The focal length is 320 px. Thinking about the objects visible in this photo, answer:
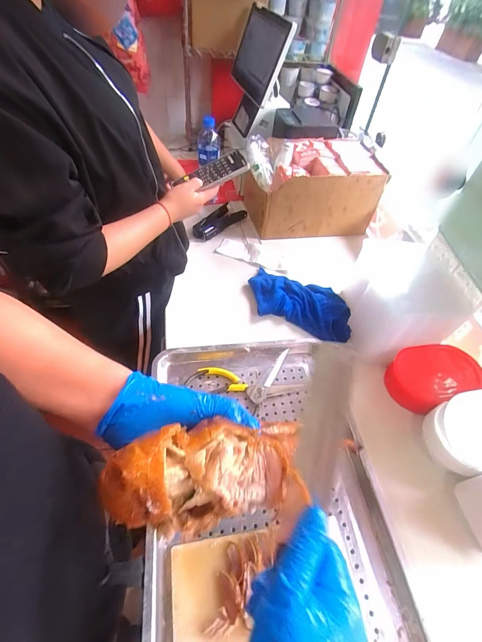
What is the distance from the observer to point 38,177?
391 millimetres

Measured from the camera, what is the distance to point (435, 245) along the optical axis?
694 millimetres

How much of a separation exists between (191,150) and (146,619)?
4.417ft

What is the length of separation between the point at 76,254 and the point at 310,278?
1.838 ft

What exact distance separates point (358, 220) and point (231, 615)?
0.897 meters

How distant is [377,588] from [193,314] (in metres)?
0.572

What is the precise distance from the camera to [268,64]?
0.876 m

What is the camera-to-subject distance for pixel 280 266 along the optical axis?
843mm

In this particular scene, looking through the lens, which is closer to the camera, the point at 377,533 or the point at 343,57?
the point at 377,533

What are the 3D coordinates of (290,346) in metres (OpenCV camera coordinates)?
(0.098, 0.052, 0.631)

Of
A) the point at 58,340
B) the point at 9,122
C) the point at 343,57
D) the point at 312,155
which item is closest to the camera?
the point at 58,340

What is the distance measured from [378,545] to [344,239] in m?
0.761

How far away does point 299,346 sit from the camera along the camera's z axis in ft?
2.077

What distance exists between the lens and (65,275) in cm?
47.1

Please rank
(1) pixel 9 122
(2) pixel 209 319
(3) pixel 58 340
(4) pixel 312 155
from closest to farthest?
1. (3) pixel 58 340
2. (1) pixel 9 122
3. (2) pixel 209 319
4. (4) pixel 312 155

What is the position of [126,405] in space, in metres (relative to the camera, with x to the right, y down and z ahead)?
(-0.101, 0.074, 0.277)

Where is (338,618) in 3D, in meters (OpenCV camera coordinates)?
(0.064, 0.196, 0.208)

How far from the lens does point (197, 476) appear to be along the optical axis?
0.225 metres

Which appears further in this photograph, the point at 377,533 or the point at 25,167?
the point at 377,533

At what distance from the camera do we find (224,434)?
243 mm

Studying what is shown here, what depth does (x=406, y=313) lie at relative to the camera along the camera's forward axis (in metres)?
0.552

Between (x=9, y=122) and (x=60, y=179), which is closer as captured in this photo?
(x=9, y=122)
